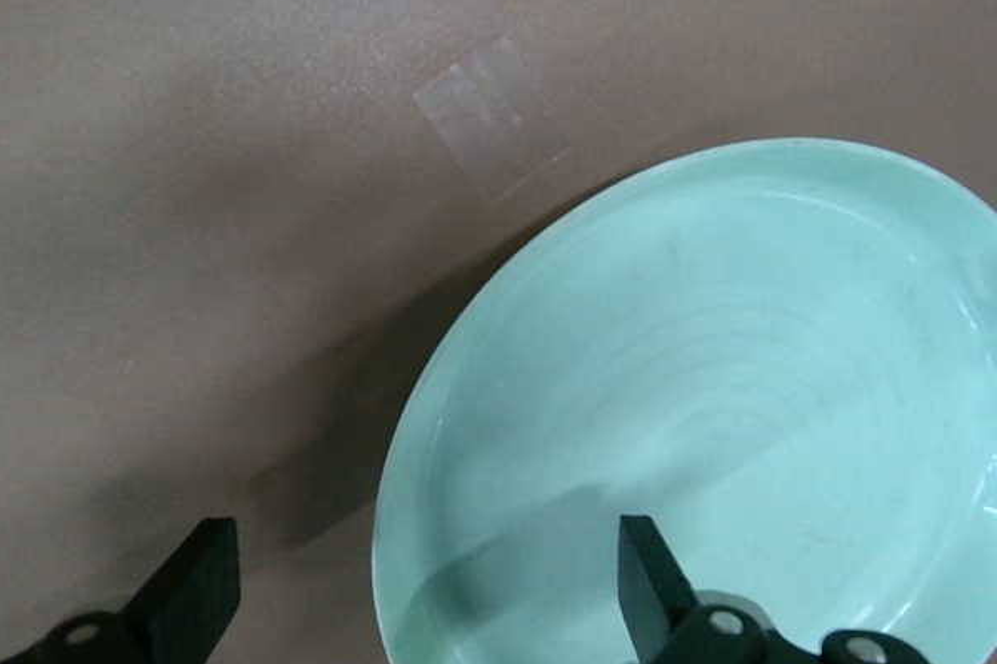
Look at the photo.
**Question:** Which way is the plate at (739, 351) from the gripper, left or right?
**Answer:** Easy: right.

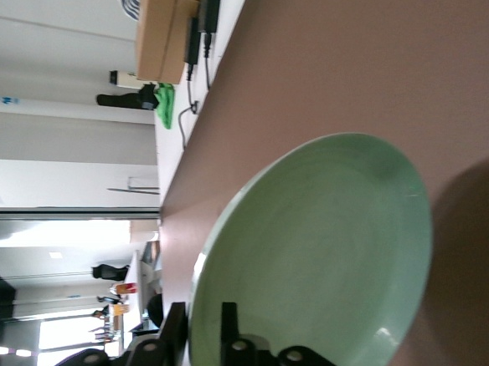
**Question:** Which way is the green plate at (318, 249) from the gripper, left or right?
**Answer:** Easy: right.

